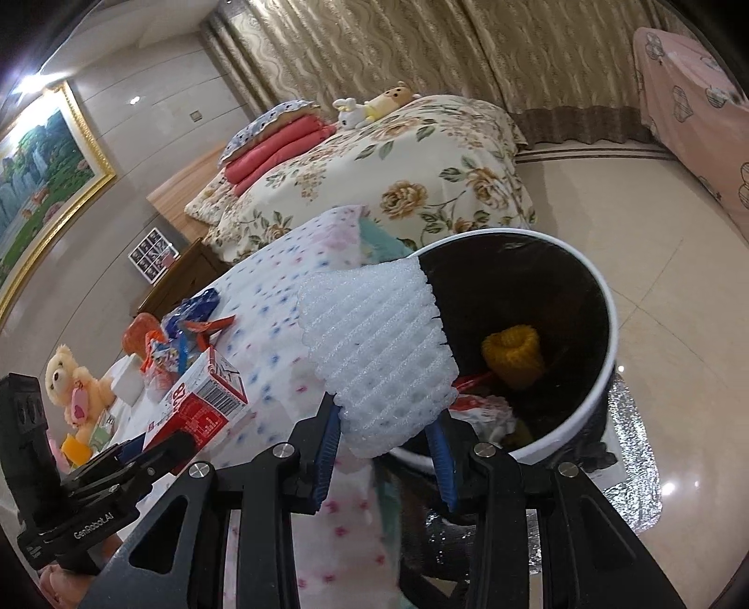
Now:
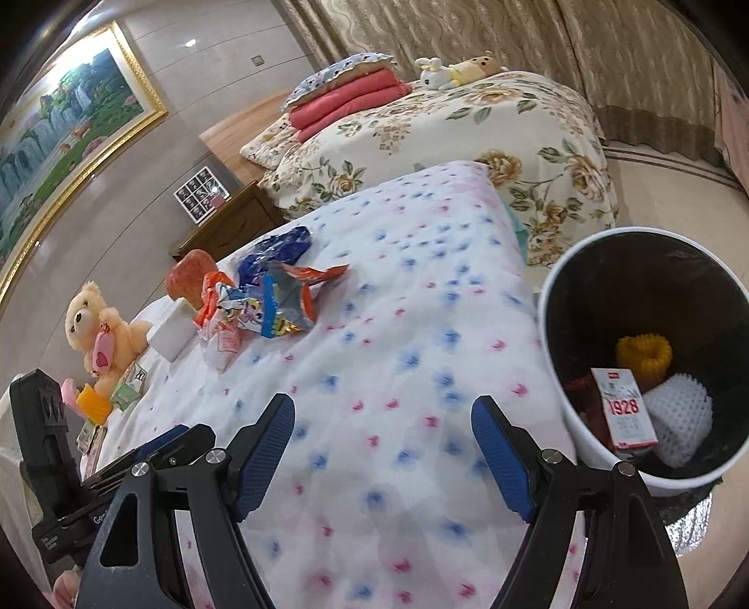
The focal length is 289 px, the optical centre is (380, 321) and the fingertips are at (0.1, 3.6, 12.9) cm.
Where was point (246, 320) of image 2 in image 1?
[170, 365]
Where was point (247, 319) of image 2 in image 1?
[170, 363]
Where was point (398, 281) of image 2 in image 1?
[257, 324]
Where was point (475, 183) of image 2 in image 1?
[332, 230]
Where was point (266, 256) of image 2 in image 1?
[184, 316]
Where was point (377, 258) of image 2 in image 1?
[251, 308]
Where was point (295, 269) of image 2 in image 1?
[198, 324]
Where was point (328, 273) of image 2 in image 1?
[216, 325]
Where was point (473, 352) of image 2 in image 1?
[284, 367]
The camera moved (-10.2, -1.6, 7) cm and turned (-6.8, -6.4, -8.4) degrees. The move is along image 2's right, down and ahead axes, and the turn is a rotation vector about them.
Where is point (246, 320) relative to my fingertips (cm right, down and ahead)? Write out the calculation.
Same point in image 1: (170, 365)
Lens distortion: too large to triangulate
Depth by eye ≈ 22.1 cm
Right of the camera ≈ -11.1 cm
Down from the camera ≈ -0.1 cm
Offset = (right, down, depth) - fingertips = (-11.1, -0.1, 22.1) - (0.1, 3.6, 12.9) = (-11.2, -3.7, 9.2) cm
Would the fingertips close on that exact spot? no
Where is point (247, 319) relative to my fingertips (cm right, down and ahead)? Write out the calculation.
Same point in image 1: (170, 363)
Lens distortion: too large to triangulate
Depth by eye ≈ 22.0 cm
Right of the camera ≈ -11.0 cm
Down from the camera ≈ -0.2 cm
Offset = (right, down, depth) - fingertips = (-11.0, -0.2, 22.0) - (0.1, 3.6, 12.9) = (-11.1, -3.8, 9.1) cm
Would the fingertips close on that exact spot? no
